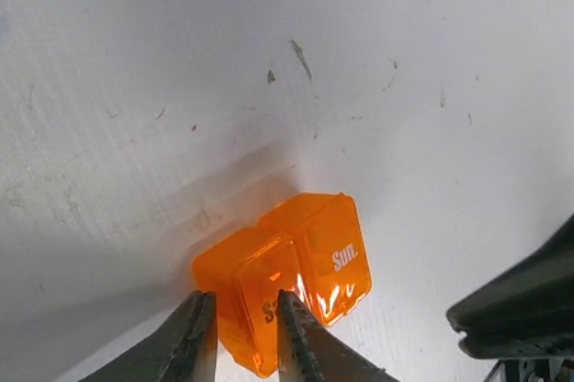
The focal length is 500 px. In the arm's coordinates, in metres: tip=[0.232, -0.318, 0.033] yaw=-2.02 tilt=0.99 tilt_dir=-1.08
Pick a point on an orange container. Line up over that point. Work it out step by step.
Orange container: at (302, 266)
Going straight down, the gripper lands at: (245, 301)
Gap right in the image ≈ 0.015 m
Gap up in the image ≈ 0.010 m
Image right, in the arm's axes = (cos(yaw), sin(yaw)) = (cos(-2.02), sin(-2.02)) = (-0.434, -0.901)
Image up, in the arm's axes = (-sin(yaw), cos(yaw)) = (0.901, -0.434)
Move = gap right · image right + gap up · image up = 0.015 · (-0.434, -0.901) + 0.010 · (0.901, -0.434) = (0.003, -0.018) m
Target = tip + move = (0.232, -0.318) + (0.003, -0.018) = (0.235, -0.336) m
Length of the move = √(0.003² + (-0.018)²) = 0.018 m
Already lined up (within 0.02 m)? 0.018 < 0.02, so yes
